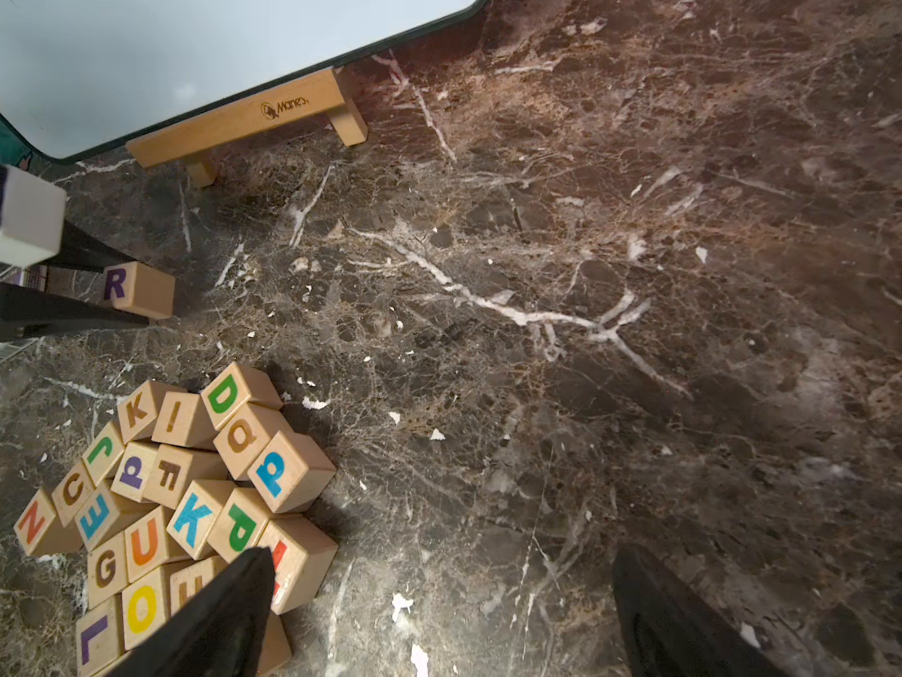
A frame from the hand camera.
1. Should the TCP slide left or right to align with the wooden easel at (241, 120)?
Left.
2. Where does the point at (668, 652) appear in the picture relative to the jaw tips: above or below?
Below.
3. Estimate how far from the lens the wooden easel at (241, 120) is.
0.272 metres.
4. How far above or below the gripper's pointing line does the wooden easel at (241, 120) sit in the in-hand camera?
Up by 0.103 metres.
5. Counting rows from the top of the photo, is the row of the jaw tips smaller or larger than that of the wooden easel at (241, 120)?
Larger.
